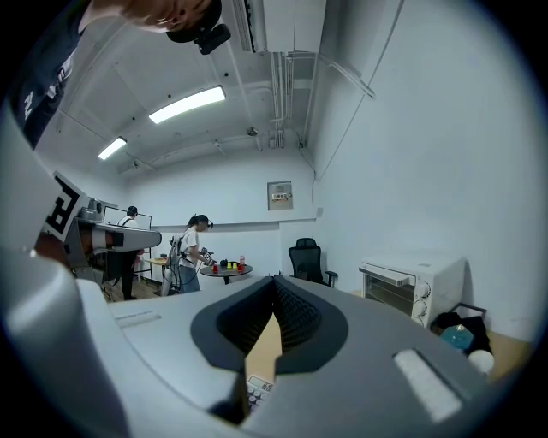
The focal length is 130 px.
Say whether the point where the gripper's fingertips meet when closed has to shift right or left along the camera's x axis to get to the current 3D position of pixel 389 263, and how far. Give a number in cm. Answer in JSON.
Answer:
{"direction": "right", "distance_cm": 47.9}

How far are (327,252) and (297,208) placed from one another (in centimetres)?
87.8

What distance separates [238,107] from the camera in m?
1.681

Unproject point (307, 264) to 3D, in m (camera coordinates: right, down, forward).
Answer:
(0.476, 0.713, 1.809)

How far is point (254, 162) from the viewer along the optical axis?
241.6 centimetres

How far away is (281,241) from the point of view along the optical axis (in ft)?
7.077

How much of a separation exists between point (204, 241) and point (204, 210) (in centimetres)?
60.7

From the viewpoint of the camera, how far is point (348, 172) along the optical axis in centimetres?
112.8

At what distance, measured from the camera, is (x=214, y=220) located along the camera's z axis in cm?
230.9

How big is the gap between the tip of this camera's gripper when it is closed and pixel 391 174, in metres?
0.916

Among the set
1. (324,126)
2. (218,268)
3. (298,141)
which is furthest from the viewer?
(298,141)

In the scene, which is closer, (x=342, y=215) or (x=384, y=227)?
(x=384, y=227)

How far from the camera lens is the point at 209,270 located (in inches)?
63.48

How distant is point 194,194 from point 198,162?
2.473 feet

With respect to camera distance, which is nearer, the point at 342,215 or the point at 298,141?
the point at 342,215

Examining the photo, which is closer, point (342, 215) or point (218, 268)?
point (342, 215)

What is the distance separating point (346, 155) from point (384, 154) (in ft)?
1.719

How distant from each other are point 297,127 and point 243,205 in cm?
171.6

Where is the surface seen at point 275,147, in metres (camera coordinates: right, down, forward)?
(-0.003, -1.382, 2.413)

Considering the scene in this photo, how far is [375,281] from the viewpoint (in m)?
0.488

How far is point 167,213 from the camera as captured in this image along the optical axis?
244.9 cm

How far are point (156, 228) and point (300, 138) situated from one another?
3.821 m

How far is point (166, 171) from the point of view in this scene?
8.554 feet

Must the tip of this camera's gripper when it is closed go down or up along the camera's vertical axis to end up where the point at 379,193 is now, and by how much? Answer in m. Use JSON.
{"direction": "up", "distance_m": 0.208}

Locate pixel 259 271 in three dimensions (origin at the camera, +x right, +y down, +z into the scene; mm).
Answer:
(-287, 966, 2150)

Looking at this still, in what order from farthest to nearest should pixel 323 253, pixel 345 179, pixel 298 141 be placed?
1. pixel 298 141
2. pixel 323 253
3. pixel 345 179

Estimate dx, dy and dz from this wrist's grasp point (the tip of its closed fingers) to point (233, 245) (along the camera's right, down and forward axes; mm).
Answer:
(-763, 472, 2167)
